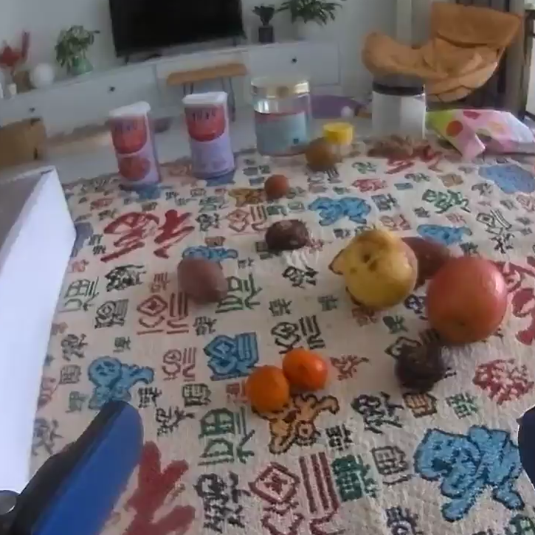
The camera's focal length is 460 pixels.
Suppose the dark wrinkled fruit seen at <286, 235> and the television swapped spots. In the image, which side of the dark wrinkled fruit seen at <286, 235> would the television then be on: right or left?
right

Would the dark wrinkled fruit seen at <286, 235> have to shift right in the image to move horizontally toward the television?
no

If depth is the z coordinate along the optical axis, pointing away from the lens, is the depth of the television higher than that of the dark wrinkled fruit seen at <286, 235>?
yes

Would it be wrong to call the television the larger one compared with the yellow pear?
no

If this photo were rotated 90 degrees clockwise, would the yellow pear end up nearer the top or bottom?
bottom

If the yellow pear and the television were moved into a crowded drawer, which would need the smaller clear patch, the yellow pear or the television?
the yellow pear

